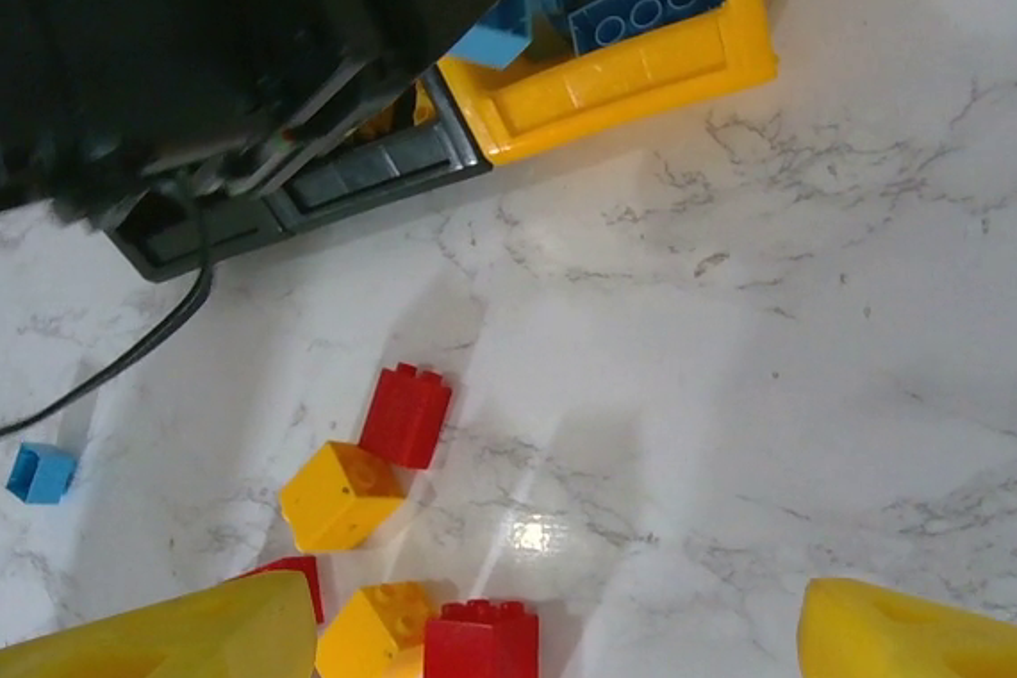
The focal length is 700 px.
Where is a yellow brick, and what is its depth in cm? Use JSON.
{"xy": [341, 496], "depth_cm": 29.6}
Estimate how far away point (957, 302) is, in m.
0.225
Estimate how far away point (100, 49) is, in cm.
13.2
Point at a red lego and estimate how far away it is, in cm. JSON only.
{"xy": [479, 661], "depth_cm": 24.7}
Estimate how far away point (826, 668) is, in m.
0.085
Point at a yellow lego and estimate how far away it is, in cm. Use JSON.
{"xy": [368, 657], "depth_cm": 27.1}
